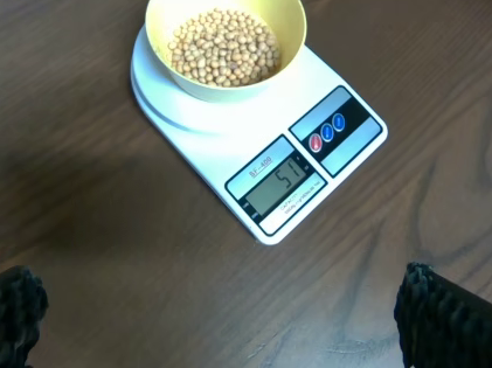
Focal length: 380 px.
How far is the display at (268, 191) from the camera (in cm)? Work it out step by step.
True size: about 5.0 cm
Opposite edges: (253, 206), (298, 165)
Size in pixels = sqrt((298 - 253)^2 + (206 - 165)^2) = 61 px
Depth = focal length * true size / size in pixels = 380 * 5.0 / 61 = 31.1 cm
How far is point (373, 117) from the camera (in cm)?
32.9
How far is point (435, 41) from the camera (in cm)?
38.0
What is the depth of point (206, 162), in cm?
30.3
